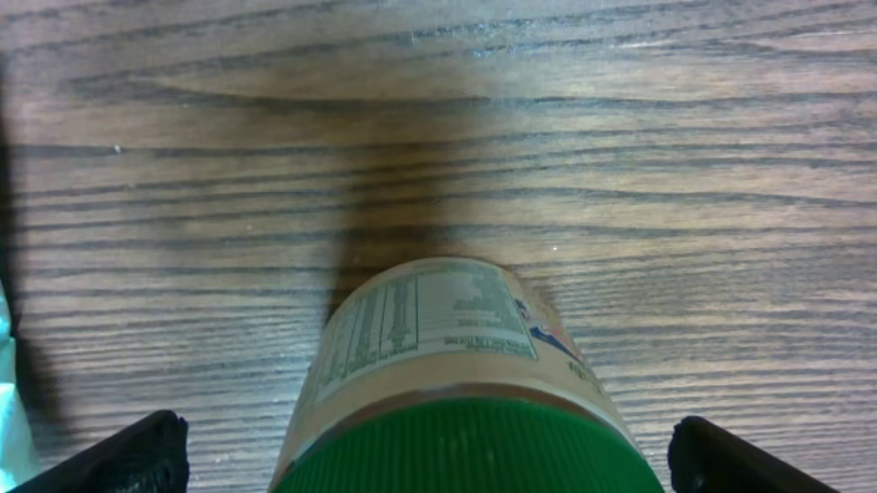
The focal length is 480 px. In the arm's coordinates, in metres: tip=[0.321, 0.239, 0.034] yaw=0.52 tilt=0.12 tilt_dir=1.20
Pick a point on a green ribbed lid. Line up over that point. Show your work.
Green ribbed lid: at (462, 464)
Spot straight below the gripper: (429, 340)
Error right in the picture ≈ 0.000 m
Error up in the picture ≈ 0.023 m, ignoring height (the point only appears below the landing spot because of the viewpoint)
Picture right, in the arm's axes = (cos(yaw), sin(yaw)) = (cos(0.52), sin(0.52)) = (0.868, 0.497)
Picture up, in the arm's axes = (-sin(yaw), cos(yaw)) = (-0.497, 0.868)
Move = error right × picture right + error up × picture up = 0.000 × (0.868, 0.497) + 0.023 × (-0.497, 0.868) = (-0.011, 0.020) m
New position = tip + move = (0.321, 0.239) + (-0.011, 0.020) = (0.310, 0.259) m
Length of the move = √((-0.011)² + 0.020²) = 0.023 m
Lined up already (within 0.02 m)? 0.023 ≥ 0.02, so no
